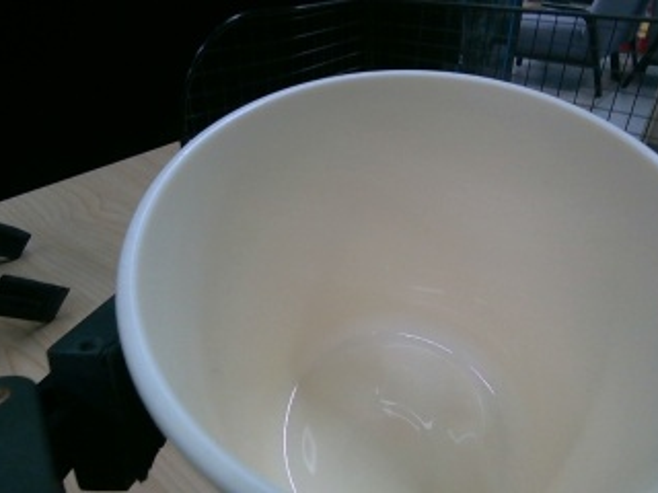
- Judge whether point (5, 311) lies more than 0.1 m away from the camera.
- Yes.
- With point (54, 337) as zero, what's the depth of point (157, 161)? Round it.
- 0.22 m.
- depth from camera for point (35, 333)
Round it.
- 0.29 m.
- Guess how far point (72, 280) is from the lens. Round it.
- 0.34 m.
